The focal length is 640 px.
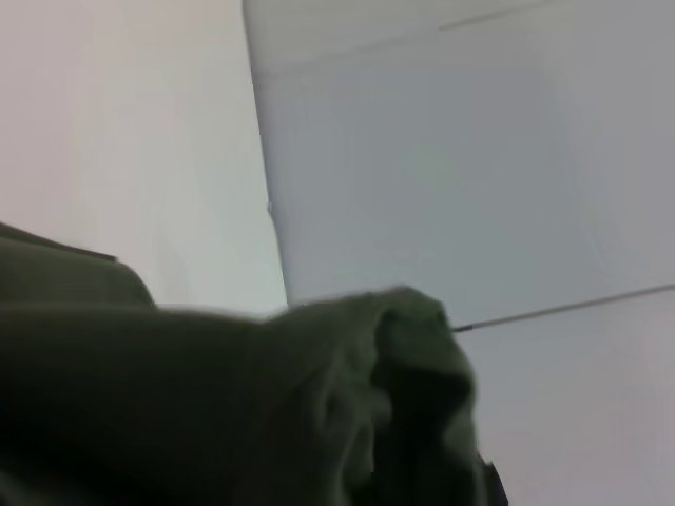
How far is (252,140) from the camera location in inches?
28.19

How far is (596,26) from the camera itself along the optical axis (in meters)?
0.73

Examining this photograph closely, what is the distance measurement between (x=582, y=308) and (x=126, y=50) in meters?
0.50

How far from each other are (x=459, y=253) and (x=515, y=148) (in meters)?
0.14

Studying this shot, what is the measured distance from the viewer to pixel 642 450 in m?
0.62

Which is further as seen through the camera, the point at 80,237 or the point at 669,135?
the point at 669,135

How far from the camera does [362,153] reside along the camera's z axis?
738mm

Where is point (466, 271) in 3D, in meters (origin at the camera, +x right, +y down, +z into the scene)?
(0.145, 0.015, 0.686)

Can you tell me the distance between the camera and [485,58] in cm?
74.4

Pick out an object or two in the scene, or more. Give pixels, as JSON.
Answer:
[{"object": "bunched shirt", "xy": [212, 412]}]

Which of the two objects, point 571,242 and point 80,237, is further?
point 571,242

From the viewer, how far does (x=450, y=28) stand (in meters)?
0.76

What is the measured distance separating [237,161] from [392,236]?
7.57 inches

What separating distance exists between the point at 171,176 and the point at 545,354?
1.389 feet

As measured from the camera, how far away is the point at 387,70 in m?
0.76

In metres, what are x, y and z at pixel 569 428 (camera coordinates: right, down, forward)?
(0.232, 0.167, 0.631)

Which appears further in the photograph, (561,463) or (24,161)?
(561,463)

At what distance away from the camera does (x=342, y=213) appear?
28.46 inches
